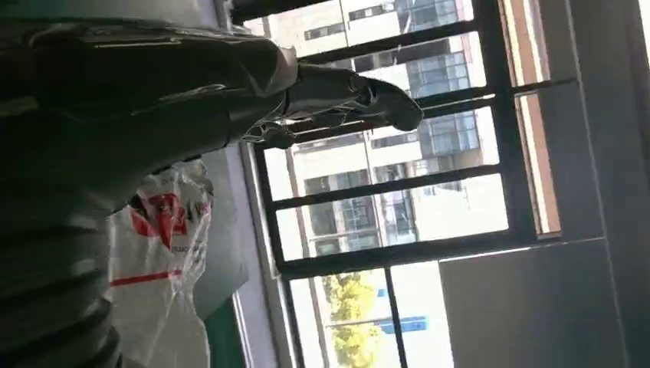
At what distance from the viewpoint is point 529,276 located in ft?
5.480

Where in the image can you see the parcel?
(161, 254)

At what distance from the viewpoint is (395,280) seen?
5.998ft

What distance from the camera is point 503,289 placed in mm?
1687
